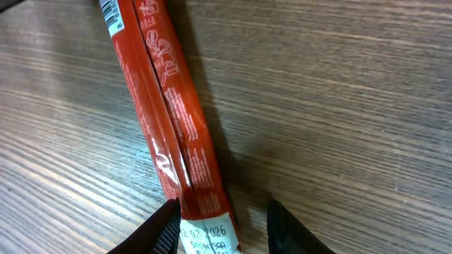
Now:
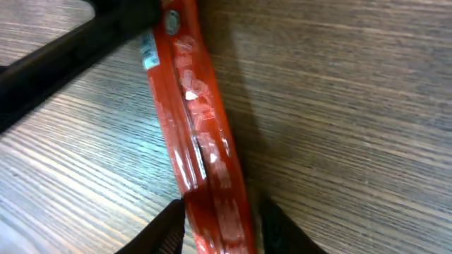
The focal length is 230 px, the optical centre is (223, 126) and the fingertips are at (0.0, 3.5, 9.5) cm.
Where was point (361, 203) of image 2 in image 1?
[391, 211]
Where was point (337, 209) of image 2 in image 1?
[364, 217]
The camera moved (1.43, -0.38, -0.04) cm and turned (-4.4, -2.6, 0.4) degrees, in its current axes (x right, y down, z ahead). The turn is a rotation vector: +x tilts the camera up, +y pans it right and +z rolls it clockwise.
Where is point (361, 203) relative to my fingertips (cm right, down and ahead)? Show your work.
Match in image 1: (391, 211)
Lens distortion: small
Without the rotation = (391, 211) rotated by (4.4, 2.6, -0.4) degrees = (404, 193)
Parallax in x = 404 − 361 = 43 px
Pixels from centre = 404 − 223 = 181 px
Depth = (focal length × move right − pixels from centre × move ahead) / parallax = (230 × 1.43 − 181 × (-0.04)) / 43 = (328.9 − (-7.24)) / 43 = 336.14 / 43 = 7.8 cm
Right of the camera = (x − centre x) × depth / focal length = (361 − 223) × 7.8 / 230 = 4.7 cm
Down from the camera = (y − centre y) × depth / focal length = (203 − 126) × 7.8 / 230 = 2.6 cm
Offset = (right, down, depth) − fingertips = (4.7, 2.6, 7.8) − (0.0, 3.5, 9.5) = (4.7, -0.9, -1.7) cm
If I closed now, would that point be between the fingertips? maybe
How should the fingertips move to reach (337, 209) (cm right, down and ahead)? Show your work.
Match in image 1: (364, 217)
Lens distortion: small
Without the rotation = (364, 217) rotated by (4.4, 2.6, -0.4) degrees = (375, 198)
Parallax in x = 375 − 337 = 38 px
Pixels from centre = 375 − 223 = 152 px
Depth = (focal length × move right − pixels from centre × move ahead) / parallax = (230 × 1.43 − 152 × (-0.04)) / 38 = (328.9 − (-6.08)) / 38 = 334.98 / 38 = 8.8 cm
Right of the camera = (x − centre x) × depth / focal length = (337 − 223) × 8.8 / 230 = 4.4 cm
Down from the camera = (y − centre y) × depth / focal length = (209 − 126) × 8.8 / 230 = 3.2 cm
Offset = (right, down, depth) − fingertips = (4.4, 3.2, 8.8) − (0.0, 3.5, 9.5) = (4.4, -0.3, -0.7) cm
If I closed now, would that point be between the fingertips? maybe
